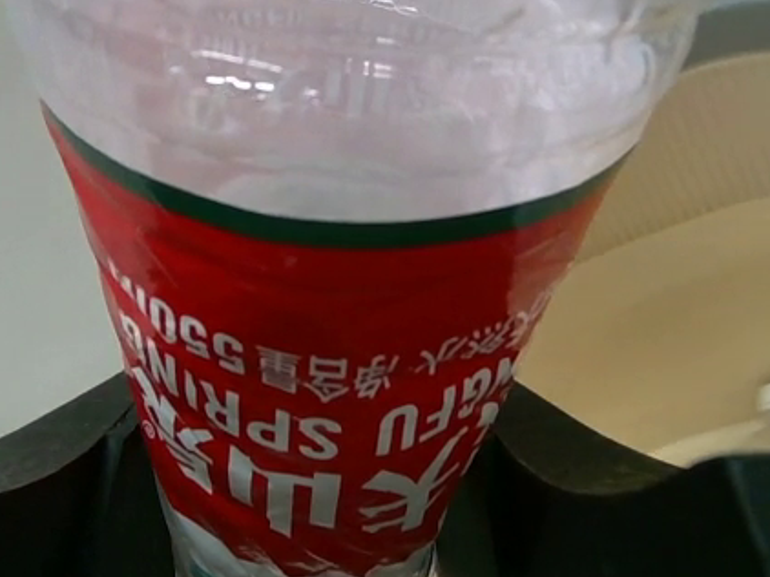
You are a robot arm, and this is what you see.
Fingertips: closer than 5.4 centimeters to the red label located at 323,336? Answer yes or no.
No

